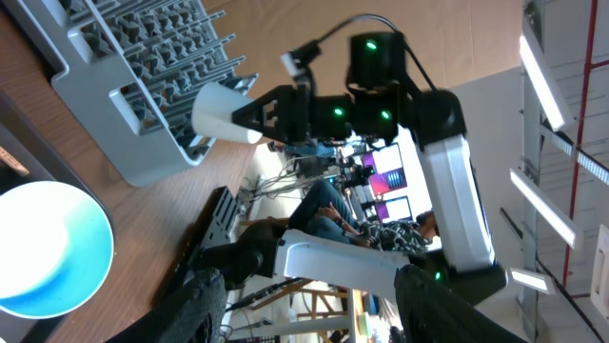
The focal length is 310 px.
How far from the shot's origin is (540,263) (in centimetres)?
428.4

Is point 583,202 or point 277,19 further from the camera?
point 583,202

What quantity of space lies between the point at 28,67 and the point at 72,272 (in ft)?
0.763

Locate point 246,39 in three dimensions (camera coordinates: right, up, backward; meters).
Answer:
(-0.162, 0.358, -0.834)

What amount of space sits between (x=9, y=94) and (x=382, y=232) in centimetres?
203.8

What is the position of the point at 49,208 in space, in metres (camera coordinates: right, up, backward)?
(-0.261, -0.037, -0.309)

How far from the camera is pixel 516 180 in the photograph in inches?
149.22

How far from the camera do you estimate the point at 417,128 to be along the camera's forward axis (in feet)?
1.244

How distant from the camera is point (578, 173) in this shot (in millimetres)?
3737

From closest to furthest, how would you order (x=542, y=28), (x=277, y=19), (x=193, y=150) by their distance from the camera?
(x=193, y=150) → (x=277, y=19) → (x=542, y=28)

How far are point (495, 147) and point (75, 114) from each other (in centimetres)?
430.0

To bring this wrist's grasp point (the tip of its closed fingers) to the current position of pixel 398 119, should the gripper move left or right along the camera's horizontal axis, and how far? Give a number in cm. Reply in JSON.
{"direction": "right", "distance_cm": 11.5}

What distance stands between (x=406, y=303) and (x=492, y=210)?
15.833 ft

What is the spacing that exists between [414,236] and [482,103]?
2.262 metres

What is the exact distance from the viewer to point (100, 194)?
1.275 feet

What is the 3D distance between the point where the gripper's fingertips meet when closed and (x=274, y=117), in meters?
0.308

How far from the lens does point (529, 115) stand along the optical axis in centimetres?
359.0

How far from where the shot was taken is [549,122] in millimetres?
3529

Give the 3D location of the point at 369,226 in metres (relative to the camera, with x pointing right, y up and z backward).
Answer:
(0.441, -0.381, -2.175)

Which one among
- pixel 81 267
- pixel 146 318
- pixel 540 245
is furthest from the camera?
pixel 540 245

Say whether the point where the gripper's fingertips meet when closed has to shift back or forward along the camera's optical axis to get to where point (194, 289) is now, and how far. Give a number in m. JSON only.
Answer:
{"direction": "back", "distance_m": 0.017}

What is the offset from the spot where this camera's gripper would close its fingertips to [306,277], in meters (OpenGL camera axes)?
(0.001, -0.126, -0.373)

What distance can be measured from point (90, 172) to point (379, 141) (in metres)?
0.371

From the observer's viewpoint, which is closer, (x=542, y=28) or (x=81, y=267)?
(x=81, y=267)

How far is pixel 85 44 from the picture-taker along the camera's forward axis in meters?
0.343

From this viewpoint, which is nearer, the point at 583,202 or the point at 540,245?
the point at 583,202

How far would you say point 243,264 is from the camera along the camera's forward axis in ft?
1.502
